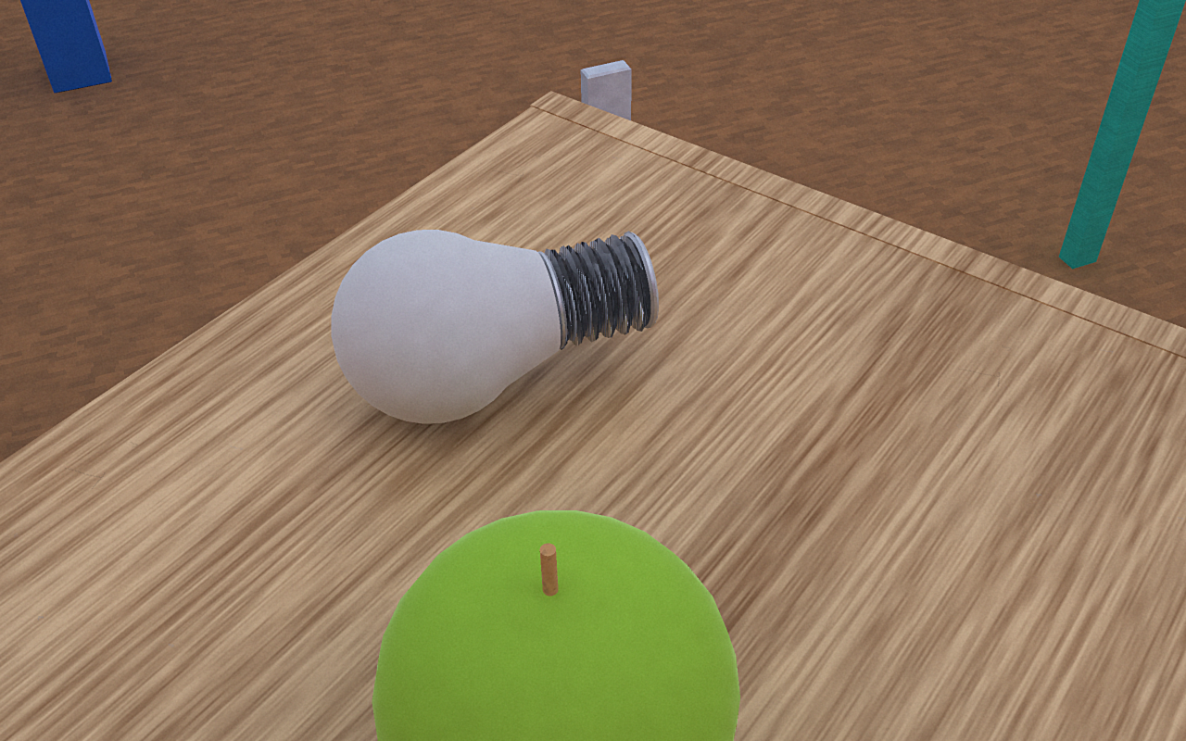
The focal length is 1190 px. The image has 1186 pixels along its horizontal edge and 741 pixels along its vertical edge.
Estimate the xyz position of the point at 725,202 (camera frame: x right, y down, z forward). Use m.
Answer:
(0.041, -0.052, 0.370)

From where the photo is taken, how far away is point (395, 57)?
3.48 m

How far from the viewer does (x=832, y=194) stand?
2933 millimetres

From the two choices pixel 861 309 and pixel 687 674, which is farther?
pixel 861 309

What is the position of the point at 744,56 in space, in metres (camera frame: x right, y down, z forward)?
(0.439, -0.910, 3.448)

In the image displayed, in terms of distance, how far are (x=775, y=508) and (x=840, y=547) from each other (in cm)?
1.8

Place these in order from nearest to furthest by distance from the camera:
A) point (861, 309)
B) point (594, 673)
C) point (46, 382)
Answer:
point (594, 673) < point (861, 309) < point (46, 382)

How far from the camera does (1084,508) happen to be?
277mm

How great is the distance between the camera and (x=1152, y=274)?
268.2 centimetres

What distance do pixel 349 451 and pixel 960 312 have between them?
170 millimetres

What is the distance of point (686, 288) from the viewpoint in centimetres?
33.9

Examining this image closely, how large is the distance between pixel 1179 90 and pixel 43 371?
298.1cm

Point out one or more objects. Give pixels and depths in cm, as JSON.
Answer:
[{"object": "bulb", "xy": [477, 316], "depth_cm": 27.2}]

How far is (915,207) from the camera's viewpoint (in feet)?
9.47

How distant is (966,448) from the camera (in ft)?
0.96

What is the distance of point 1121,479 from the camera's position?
28.3cm

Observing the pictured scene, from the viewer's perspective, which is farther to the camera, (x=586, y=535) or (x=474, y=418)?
(x=474, y=418)

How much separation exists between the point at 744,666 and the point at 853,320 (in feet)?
0.38
